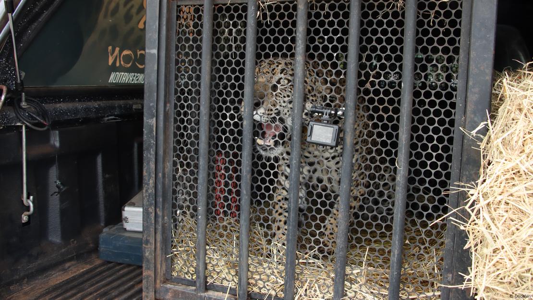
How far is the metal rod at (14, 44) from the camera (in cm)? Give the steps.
Edge pixels: (9, 13), (19, 82)
Physical size ≈ 36.3 cm
Size in the image = √((19 − 9)² + (82 − 13)²) = 70 px
Focal length ≈ 430 px
Depth = focal length × physical size / size in the image = 430 × 36.3 / 70 = 223.0 cm
